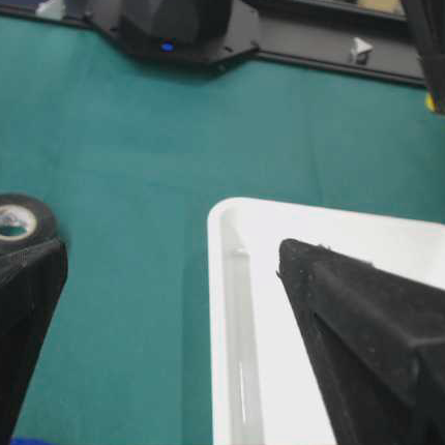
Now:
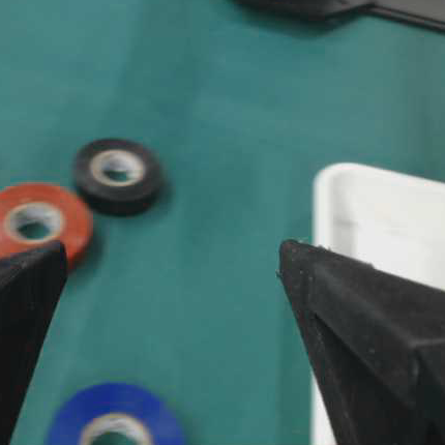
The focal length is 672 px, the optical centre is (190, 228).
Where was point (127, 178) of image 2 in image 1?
[21, 232]
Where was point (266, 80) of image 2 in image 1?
[158, 126]
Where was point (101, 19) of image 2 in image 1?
out of view
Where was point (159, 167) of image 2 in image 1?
[53, 218]
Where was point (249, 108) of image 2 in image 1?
[142, 154]
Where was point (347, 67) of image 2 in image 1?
[236, 109]
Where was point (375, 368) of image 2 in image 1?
on the gripper
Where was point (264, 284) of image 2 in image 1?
[163, 323]
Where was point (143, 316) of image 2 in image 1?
[41, 367]
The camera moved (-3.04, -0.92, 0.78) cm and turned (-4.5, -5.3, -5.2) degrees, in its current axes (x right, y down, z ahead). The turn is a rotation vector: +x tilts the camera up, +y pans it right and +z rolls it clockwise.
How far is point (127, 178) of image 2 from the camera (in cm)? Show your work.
In image 1: (21, 232)
Lens distortion: small
With the camera's turn undone = (21, 232) rotated by (4.5, 5.3, 5.2) degrees = (88, 167)
Disparity in x = 88 - 127 = -39 px
Pixels from centre = 88 - 190 = -102 px
Depth = (focal length * move right - pixels from centre * move ahead) / disparity = (672 * (-3.04) - (-102) * 0.78) / (-39) = (-2042.88 - (-79.56)) / (-39) = -1963.32 / (-39) = 50.3 cm
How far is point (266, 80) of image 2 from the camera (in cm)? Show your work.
In image 1: (158, 126)
Lens distortion: small
With the camera's turn undone = (158, 126) rotated by (4.5, 5.3, 5.2) degrees = (232, 72)
Disparity in x = 232 - 266 = -34 px
Pixels from centre = 232 - 190 = 42 px
Depth = (focal length * move right - pixels from centre * move ahead) / disparity = (672 * (-3.04) - 42 * 0.78) / (-34) = (-2042.88 - 32.76) / (-34) = -2075.64 / (-34) = 61.0 cm
